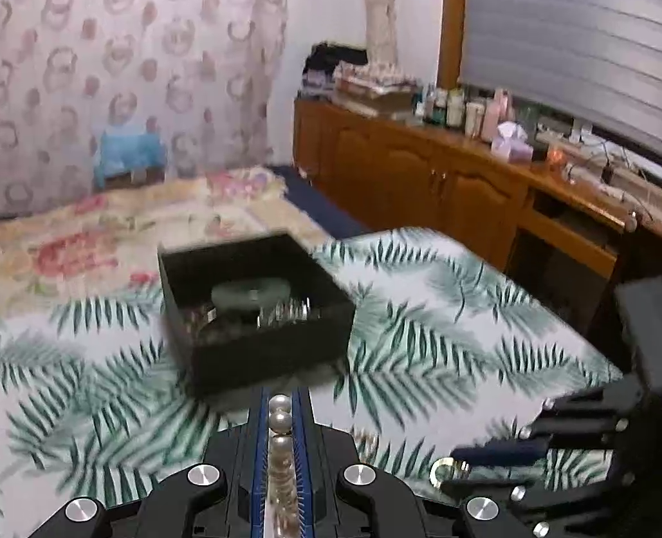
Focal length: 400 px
**Pixel (500,105) closer than pixel (336,236)?
[A] No
[B] Yes**
A

**Pixel (399,286) closer than pixel (136,508)?
[A] No
[B] Yes**
A

**Pixel (250,8) closer than pixel (282,107)?
[A] Yes
[B] No**
A

